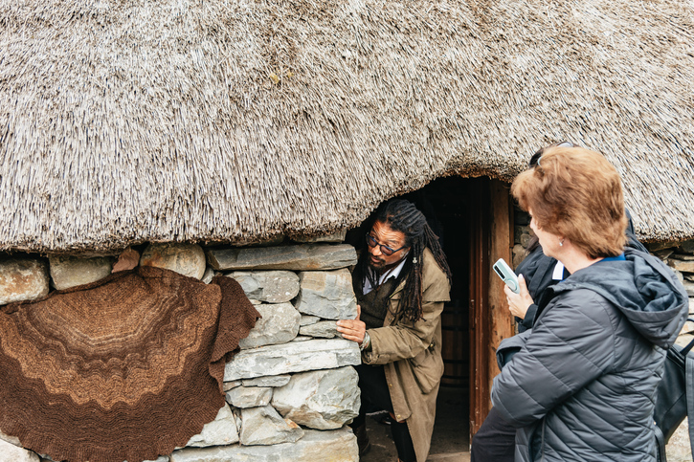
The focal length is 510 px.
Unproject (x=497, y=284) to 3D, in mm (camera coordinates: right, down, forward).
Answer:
(1052, 376, 3556)

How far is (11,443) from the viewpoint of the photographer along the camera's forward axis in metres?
2.35

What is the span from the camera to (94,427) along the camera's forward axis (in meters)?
2.38

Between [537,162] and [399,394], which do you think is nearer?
[537,162]

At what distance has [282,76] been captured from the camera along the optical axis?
8.80ft

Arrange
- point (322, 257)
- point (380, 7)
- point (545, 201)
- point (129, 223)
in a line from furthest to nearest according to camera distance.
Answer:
point (380, 7) > point (322, 257) > point (129, 223) > point (545, 201)

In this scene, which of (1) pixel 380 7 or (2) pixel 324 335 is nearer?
(2) pixel 324 335

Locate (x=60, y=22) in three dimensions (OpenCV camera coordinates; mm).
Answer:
(-1614, -1176, 2853)

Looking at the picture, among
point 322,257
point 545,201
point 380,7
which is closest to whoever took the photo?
point 545,201

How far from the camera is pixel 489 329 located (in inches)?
142

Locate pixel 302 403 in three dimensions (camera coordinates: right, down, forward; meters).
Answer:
(-0.22, 0.87, 2.55)

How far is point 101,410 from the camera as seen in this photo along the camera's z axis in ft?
7.83

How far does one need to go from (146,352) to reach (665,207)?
291 cm

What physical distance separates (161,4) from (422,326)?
241 centimetres

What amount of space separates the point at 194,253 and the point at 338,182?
0.79m

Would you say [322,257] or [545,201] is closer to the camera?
[545,201]

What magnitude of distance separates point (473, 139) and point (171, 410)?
2097 mm

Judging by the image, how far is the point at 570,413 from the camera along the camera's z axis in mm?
1617

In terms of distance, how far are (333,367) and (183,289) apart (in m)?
0.86

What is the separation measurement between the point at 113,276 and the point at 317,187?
3.56 feet

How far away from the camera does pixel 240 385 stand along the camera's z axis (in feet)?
8.24

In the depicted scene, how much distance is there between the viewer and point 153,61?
266 centimetres

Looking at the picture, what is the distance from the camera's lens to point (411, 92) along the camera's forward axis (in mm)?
2852
